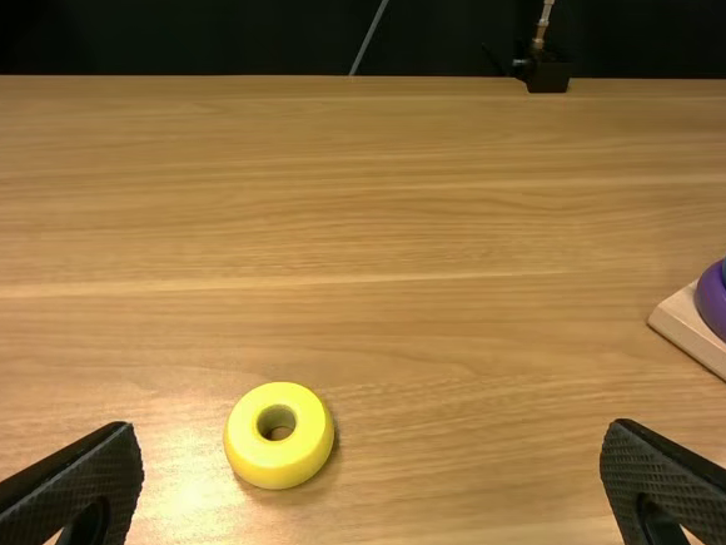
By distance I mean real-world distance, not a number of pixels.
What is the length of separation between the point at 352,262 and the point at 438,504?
16.4 centimetres

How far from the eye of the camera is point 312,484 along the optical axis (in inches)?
8.40

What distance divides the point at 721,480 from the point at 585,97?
0.585m

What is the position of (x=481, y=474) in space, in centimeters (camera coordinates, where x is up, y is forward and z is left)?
(-9.2, 21.9, -5.4)

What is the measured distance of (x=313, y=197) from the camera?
384 millimetres

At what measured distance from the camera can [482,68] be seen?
0.656 metres

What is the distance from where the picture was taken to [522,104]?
1.760ft

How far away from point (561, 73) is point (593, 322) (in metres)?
0.372

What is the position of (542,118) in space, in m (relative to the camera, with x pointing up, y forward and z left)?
(0.161, 0.510, -0.187)

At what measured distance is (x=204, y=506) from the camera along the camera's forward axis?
0.204 metres

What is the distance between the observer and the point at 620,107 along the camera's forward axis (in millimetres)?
544

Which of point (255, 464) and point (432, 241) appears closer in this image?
point (255, 464)

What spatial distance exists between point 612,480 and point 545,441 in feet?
0.555

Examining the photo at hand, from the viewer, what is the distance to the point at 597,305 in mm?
305

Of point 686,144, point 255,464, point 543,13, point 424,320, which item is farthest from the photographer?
point 543,13

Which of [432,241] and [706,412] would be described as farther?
[432,241]

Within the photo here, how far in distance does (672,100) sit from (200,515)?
63.4cm

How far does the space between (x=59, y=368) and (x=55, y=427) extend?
0.037 meters

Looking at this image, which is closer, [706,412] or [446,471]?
[446,471]

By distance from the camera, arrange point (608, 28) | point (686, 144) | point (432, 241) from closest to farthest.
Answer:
1. point (432, 241)
2. point (686, 144)
3. point (608, 28)

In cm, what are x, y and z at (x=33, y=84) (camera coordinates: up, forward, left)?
(20.4, 53.1, 35.8)

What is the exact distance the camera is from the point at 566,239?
35.5 centimetres

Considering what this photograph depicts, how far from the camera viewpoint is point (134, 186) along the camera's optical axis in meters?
0.388
